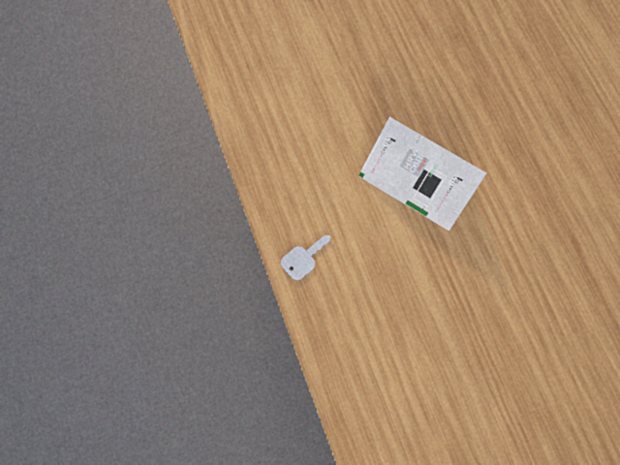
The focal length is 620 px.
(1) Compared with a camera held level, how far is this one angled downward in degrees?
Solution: 73°
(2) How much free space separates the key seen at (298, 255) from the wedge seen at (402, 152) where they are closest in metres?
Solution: 0.06 metres
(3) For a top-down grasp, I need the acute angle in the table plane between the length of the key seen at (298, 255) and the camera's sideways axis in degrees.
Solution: 41°
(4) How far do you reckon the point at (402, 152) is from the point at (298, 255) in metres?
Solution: 0.13 metres
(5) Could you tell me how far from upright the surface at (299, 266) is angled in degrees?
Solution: 90°
